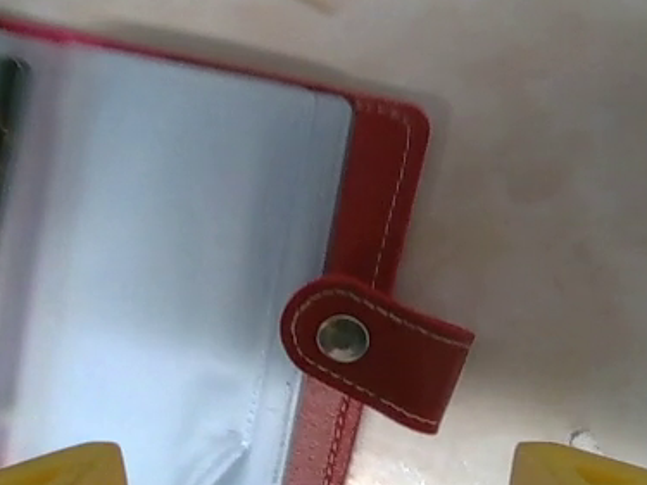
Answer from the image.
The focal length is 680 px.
Identify the one closer to the camera: point x=371, y=159 or point x=54, y=354.
Point x=371, y=159
What depth would a depth sensor at the camera report for point x=244, y=151, in centimetres?
Roughly 14.3 centimetres
Distance of point x=321, y=133 from camera < 10 centimetres? (Y/N)
N
Distance of point x=249, y=299 from the lens, in centimetres?
Roughly 14.6 centimetres
What's the camera's distance to point x=75, y=283, in centimetres?
Roughly 15.3 centimetres
